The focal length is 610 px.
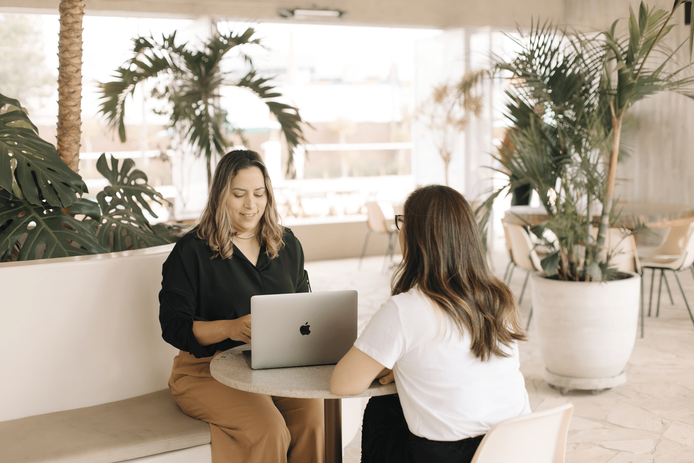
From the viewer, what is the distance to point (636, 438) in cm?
294

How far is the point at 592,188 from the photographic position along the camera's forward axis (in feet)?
11.0

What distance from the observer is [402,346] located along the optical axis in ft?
4.92

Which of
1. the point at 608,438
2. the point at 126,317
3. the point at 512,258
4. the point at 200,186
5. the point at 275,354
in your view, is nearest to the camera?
the point at 275,354

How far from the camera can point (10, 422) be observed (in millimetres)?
2156

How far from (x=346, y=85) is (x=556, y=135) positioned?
573cm

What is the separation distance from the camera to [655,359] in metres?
4.05

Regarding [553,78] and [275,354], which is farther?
[553,78]

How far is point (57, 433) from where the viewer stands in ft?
6.67

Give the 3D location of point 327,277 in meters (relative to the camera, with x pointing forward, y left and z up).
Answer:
(6.87, 0.22, -0.52)

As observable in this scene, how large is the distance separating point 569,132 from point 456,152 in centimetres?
515

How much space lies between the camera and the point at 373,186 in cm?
916

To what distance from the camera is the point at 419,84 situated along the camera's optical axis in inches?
352

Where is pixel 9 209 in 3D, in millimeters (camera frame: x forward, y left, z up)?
(2631, 1454, 94)

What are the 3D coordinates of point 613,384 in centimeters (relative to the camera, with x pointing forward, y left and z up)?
(348, -152, -87)

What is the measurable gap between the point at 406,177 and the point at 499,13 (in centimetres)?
263

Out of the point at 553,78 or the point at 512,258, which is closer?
the point at 553,78

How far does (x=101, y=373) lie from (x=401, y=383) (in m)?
1.31

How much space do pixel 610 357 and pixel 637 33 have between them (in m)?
1.74

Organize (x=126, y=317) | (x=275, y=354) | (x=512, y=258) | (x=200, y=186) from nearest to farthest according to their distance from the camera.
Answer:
(x=275, y=354)
(x=126, y=317)
(x=512, y=258)
(x=200, y=186)

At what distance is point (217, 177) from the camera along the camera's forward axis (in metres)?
2.20

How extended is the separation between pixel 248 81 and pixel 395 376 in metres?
4.30

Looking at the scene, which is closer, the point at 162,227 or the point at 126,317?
the point at 126,317
